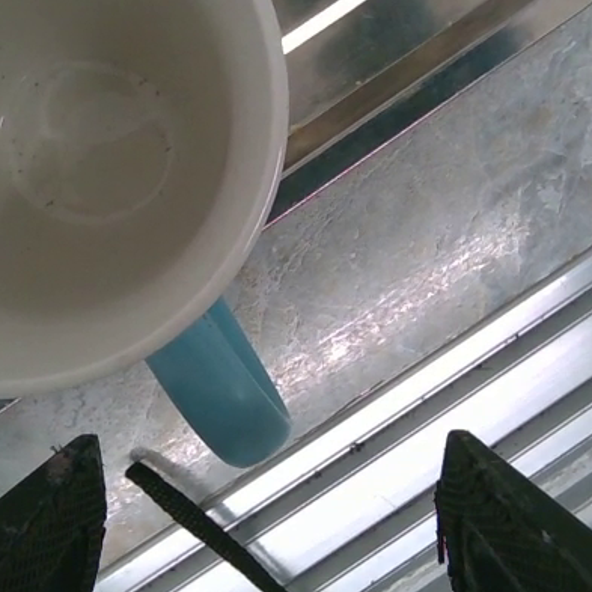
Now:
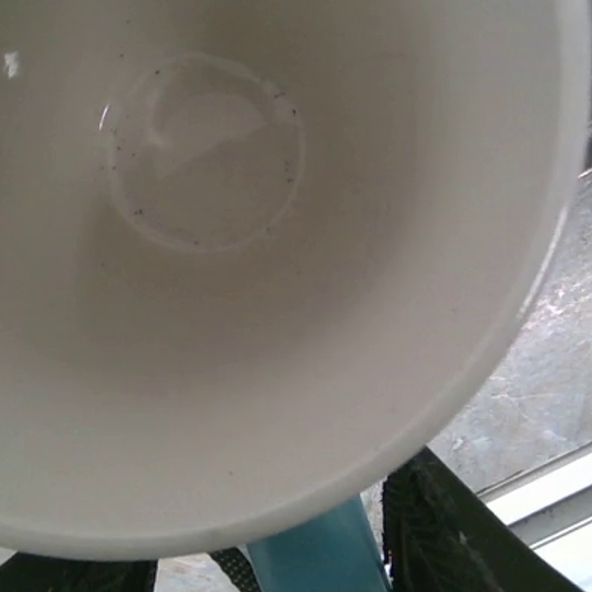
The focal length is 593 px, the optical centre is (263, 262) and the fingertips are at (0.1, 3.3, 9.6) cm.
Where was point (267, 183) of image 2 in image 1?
[150, 156]
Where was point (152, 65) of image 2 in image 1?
[34, 78]
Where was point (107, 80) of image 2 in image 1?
out of view
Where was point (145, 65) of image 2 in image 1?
[27, 79]
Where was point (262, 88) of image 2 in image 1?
[132, 80]
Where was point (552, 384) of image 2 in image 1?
[398, 308]
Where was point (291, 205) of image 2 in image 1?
[170, 168]
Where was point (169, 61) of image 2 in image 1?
[52, 70]
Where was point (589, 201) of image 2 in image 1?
[411, 157]
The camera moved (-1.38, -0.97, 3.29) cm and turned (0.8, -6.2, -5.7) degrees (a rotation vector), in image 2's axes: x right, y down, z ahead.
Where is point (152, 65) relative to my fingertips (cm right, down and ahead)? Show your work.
Match in image 1: (34, 78)
Lens distortion: small
Corrected for the turn = (34, 78) rotated by (-0.8, 6.2, 5.7) degrees = (124, 75)
Parallax in x = 124 - 152 = -28 px
Pixels from centre = 124 - 263 = -139 px
Depth = (focal length * move right - pixels from centre * move ahead) / parallax = (593 * (-1.38) - (-139) * 3.29) / (-28) = (-818.34 - (-457.31)) / (-28) = -361.03 / (-28) = 12.9 cm
Right of the camera = (x - centre x) * depth / focal length = (152 - 263) * 12.9 / 593 = -2.4 cm
Down from the camera = (y - centre y) * depth / focal length = (65 - 262) * 12.9 / 593 = -4.3 cm
From the fingertips = (right, down, depth) - fingertips = (-2.4, -4.3, 12.9) - (0.1, 3.3, 9.6) = (-2.5, -7.6, 3.3) cm
Would closing now pinch that exact spot? no
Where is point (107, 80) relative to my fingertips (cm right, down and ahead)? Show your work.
Match in image 1: out of view, so can't triangulate
Depth ≈ 12.9 cm
Right of the camera = (x - centre x) * depth / focal length = (107 - 263) * 12.9 / 593 = -3.4 cm
Down from the camera = (y - centre y) * depth / focal length = (80 - 262) * 12.9 / 593 = -4.0 cm
From the fingertips = (right, down, depth) - fingertips = (-3.4, -4.0, 12.9) - (0.1, 3.3, 9.6) = (-3.5, -7.3, 3.3) cm
Would closing now pinch that exact spot? no
